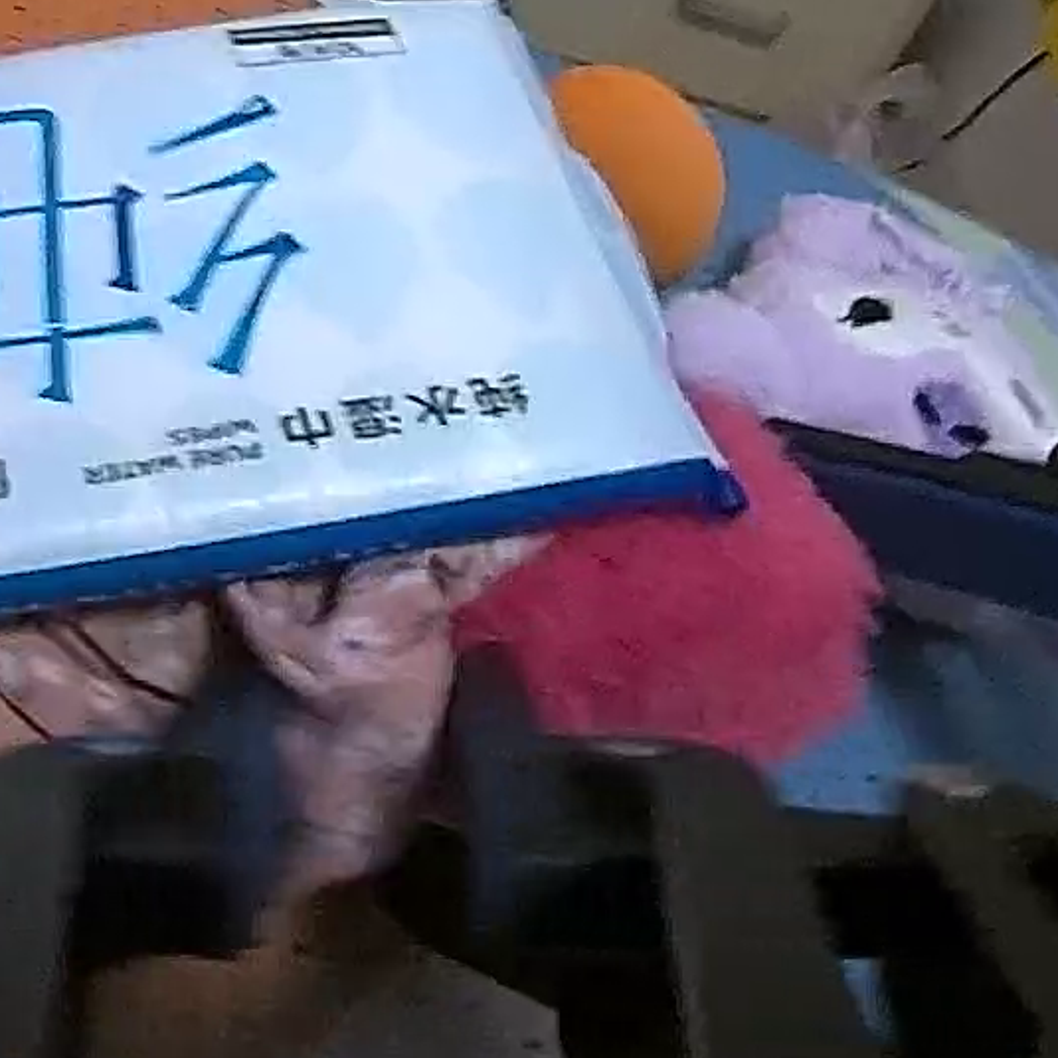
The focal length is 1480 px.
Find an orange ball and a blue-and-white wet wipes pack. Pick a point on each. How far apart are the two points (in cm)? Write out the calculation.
Orange ball: pixel (647, 155), depth ~ 24.6 cm
Blue-and-white wet wipes pack: pixel (117, 323), depth ~ 15.8 cm
Difference in the image plane ~ 8.0 cm
Depth difference = 24.6 - 15.8 = 8.8 cm
Distance = sqrt(difference in the image plane**2 + depth difference**2) = sqrt(8.0**2 + 8.8**2) = 11.9 cm
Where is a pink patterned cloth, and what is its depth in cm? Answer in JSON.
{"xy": [339, 673], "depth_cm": 13.7}
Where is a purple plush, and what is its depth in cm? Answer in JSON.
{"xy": [896, 323], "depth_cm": 22.3}
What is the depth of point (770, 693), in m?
0.157
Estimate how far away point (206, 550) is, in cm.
14.5
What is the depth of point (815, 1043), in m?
0.064
